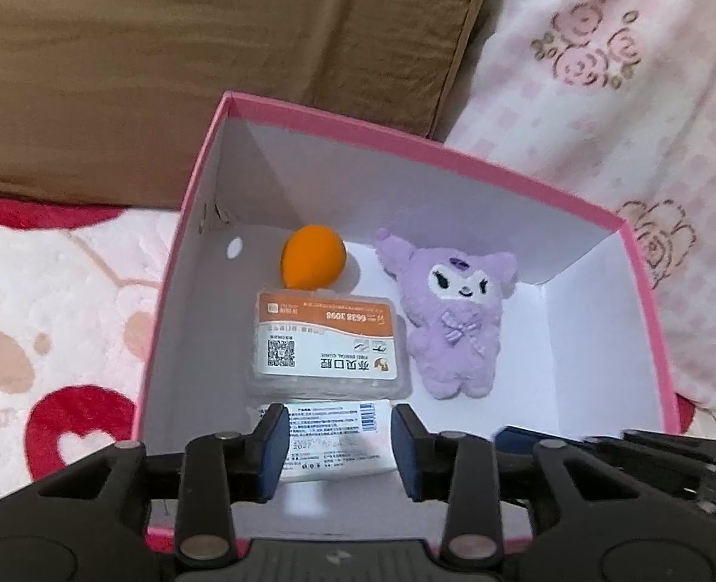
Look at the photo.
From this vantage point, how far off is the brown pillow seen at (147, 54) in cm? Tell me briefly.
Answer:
Roughly 21.6 cm.
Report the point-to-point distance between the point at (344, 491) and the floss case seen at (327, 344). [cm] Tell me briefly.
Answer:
approx 8.9 cm
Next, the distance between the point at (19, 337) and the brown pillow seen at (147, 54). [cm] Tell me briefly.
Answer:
Somewhere around 18.7 cm.
